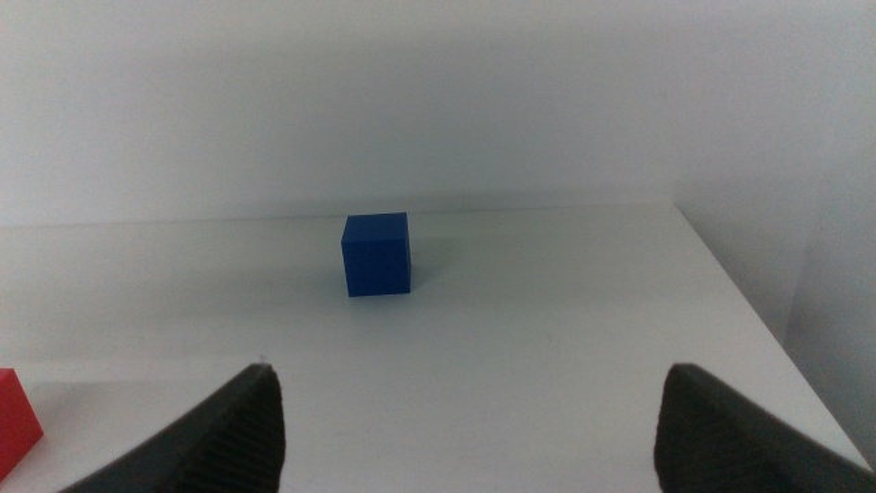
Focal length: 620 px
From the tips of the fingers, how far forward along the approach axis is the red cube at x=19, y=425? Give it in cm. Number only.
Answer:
19.7
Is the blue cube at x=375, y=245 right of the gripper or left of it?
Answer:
left
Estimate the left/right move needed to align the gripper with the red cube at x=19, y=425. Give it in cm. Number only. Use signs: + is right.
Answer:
-24.8
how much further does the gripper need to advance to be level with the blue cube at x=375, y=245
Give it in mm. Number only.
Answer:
354
